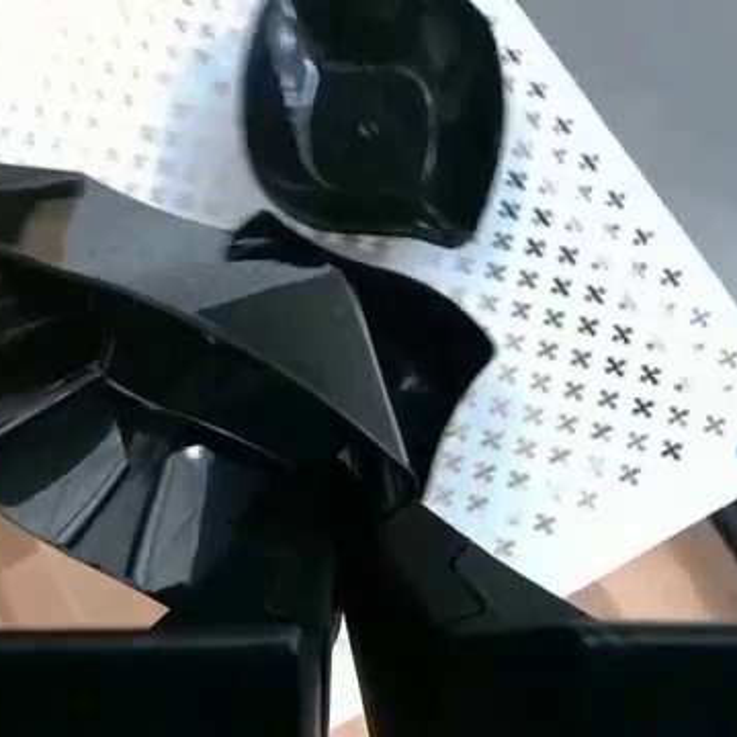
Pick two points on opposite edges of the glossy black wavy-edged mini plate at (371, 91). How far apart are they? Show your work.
Actual span ~ 8.3 cm
Edges: (242, 123), (502, 123)
Span in pixels = 502 - 242 = 260 px
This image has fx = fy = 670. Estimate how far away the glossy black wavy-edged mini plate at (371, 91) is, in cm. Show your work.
Depth = focal length * actual span / span in pixels = 670 * 8.3 / 260 = 21.4 cm
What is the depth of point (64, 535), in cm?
11.5
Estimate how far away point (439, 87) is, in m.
0.208
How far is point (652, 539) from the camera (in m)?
0.211
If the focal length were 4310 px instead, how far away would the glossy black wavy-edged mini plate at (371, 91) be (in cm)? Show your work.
Depth = focal length * actual span / span in pixels = 4310 * 8.3 / 260 = 137.6 cm
